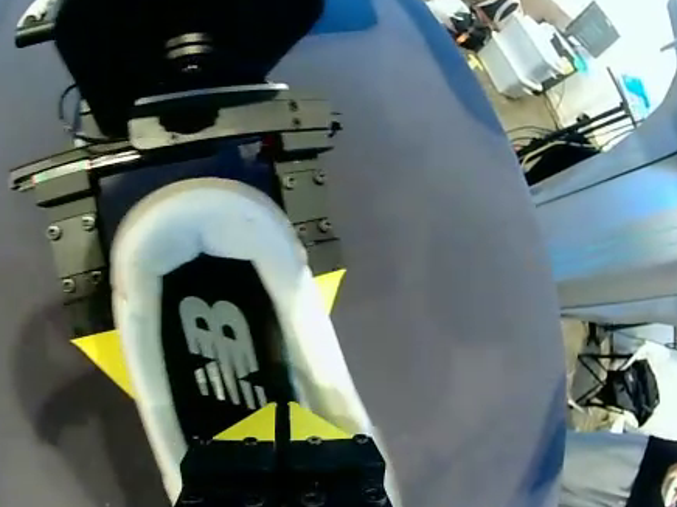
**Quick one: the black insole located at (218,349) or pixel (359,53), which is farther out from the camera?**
pixel (359,53)

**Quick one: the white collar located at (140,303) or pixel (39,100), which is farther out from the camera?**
pixel (39,100)

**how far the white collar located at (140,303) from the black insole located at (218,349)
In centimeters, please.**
Looks like 6.6 cm.

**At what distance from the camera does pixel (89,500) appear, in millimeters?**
109 mm, roughly.

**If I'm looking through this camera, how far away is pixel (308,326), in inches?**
Pixel (308,326) sits about 3.9 in away.

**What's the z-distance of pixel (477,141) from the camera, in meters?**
0.294 m, roughly.

